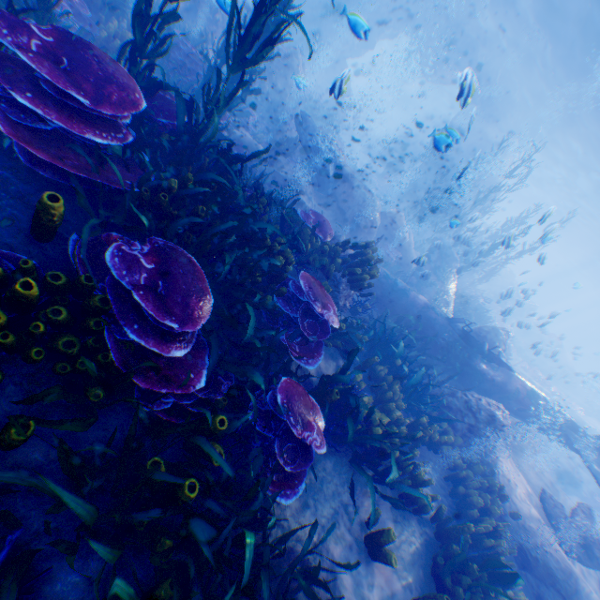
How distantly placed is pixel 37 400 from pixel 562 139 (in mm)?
33724

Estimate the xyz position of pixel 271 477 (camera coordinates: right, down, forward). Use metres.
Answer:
(-0.33, 2.07, 3.50)

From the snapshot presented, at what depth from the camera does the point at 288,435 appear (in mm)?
3750

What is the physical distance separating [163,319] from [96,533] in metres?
1.85

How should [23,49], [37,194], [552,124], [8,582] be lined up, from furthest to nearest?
1. [552,124]
2. [37,194]
3. [23,49]
4. [8,582]

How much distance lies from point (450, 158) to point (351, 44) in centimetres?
1270

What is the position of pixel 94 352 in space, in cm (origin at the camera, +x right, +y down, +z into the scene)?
(-195, 50, 285)

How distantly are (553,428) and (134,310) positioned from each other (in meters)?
12.7

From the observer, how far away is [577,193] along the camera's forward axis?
2883cm

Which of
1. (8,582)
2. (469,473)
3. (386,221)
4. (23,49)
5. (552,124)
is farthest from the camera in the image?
(552,124)

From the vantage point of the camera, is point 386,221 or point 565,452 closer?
point 386,221

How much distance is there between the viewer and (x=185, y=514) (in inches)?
104

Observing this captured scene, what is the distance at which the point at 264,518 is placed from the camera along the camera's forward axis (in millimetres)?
3146

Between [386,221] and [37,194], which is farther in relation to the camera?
[386,221]

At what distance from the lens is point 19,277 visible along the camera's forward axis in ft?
8.42

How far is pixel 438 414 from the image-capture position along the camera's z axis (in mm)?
7406

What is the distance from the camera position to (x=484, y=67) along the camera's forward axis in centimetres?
2283

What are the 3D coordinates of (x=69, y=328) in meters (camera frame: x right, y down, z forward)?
(-2.20, 0.27, 2.87)

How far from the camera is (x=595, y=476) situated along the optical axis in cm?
839

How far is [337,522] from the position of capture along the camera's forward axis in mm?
4133

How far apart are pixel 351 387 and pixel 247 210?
10.5 ft

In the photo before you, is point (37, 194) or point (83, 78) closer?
point (83, 78)

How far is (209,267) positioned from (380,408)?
179 inches
